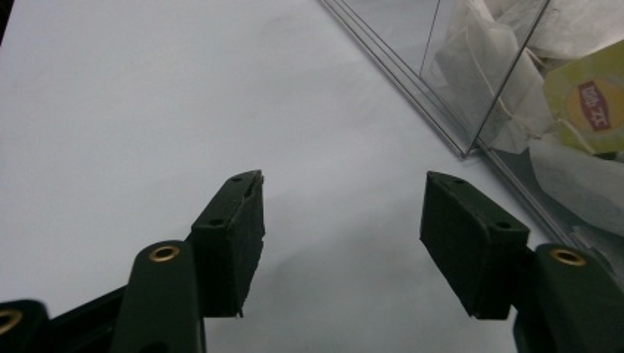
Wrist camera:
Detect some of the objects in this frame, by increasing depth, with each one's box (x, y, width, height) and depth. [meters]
yellow tea bag tag: [543, 41, 81, 113]; 0.093 m
white tea bag: [530, 140, 94, 95]; 0.098 m
white tea bag: [497, 0, 127, 60]; 0.102 m
white tea bag: [434, 0, 118, 153]; 0.124 m
clear acrylic box: [322, 0, 302, 288]; 0.126 m

